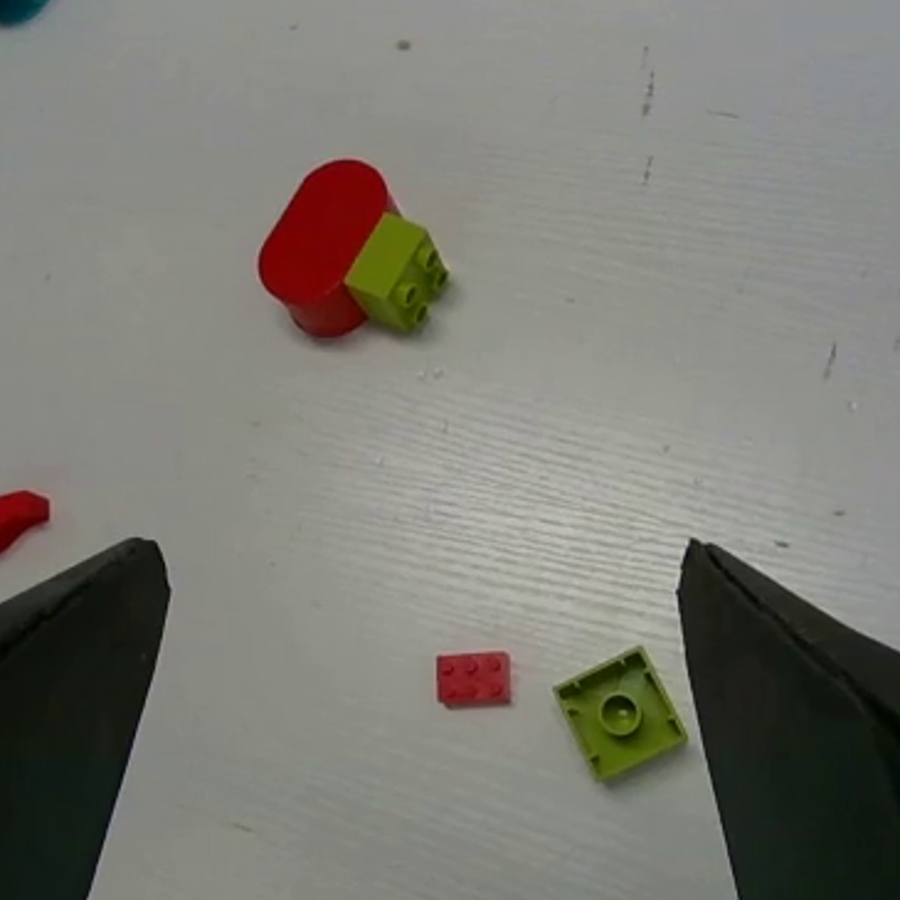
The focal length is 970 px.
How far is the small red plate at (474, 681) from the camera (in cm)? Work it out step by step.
Physical size ≈ 2.6 cm
Edges: (437, 680), (511, 680)
Apparent size = 511 - 437 = 74 px
Distance = focal length * physical size / apparent size = 970 * 2.6 / 74 = 34.1 cm
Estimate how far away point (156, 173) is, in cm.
43.2
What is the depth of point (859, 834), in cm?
8.5
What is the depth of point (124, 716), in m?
0.135
